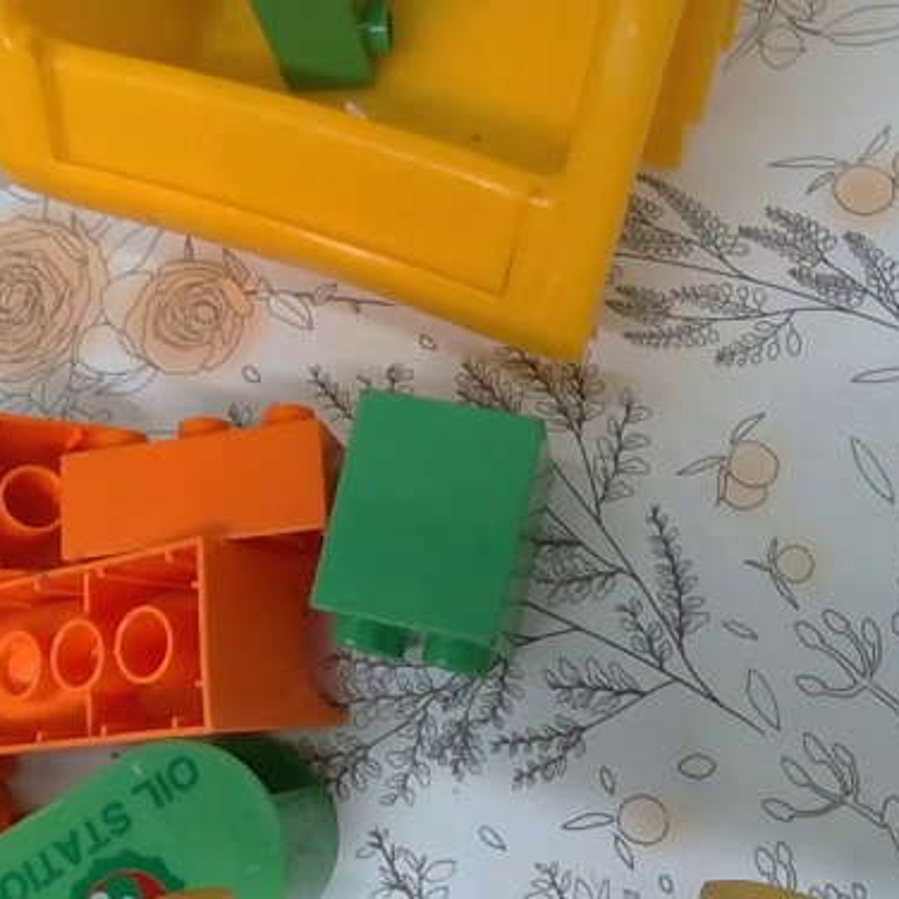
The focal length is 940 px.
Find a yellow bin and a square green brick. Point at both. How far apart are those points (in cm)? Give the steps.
Yellow bin: pixel (314, 173), depth ≈ 15.6 cm
Square green brick: pixel (431, 522), depth ≈ 15.2 cm
Difference in the image plane ≈ 6.2 cm
Depth difference = 15.6 − 15.2 = 0.4 cm
Total distance = √(difference in the image plane² + depth difference²) = √(6.2² + 0.4²) = 6.2 cm
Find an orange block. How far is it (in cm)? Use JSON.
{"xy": [149, 641], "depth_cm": 15.9}
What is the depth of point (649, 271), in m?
0.187
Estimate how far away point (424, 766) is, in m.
0.177
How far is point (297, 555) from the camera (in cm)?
17.3
